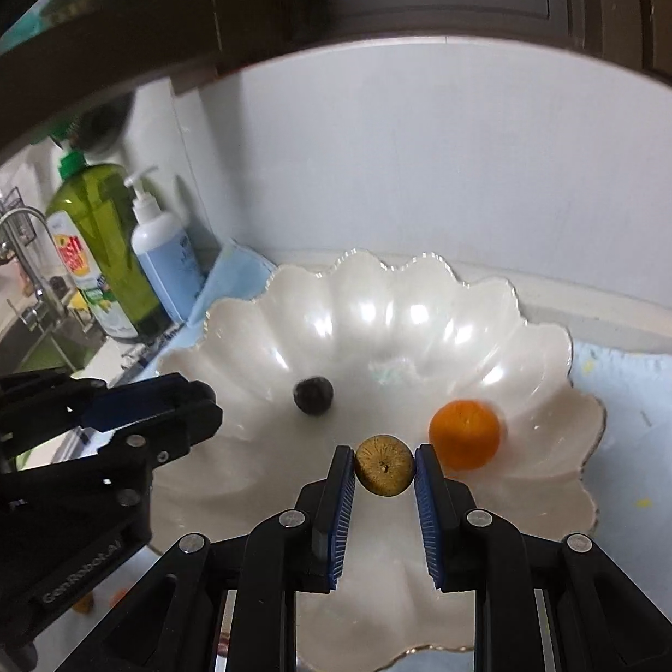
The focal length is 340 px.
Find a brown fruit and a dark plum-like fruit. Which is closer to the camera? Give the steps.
Brown fruit: at (384, 464), depth ≈ 11.1 cm
Dark plum-like fruit: at (313, 395), depth ≈ 23.0 cm
Depths: 11.1 < 23.0
Closer to the camera: brown fruit
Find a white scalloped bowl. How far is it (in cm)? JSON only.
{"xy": [543, 338], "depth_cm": 20.3}
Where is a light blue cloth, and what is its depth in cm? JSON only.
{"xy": [653, 403], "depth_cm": 21.0}
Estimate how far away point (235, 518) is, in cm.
17.8
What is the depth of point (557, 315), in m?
0.258
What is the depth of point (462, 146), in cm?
19.5
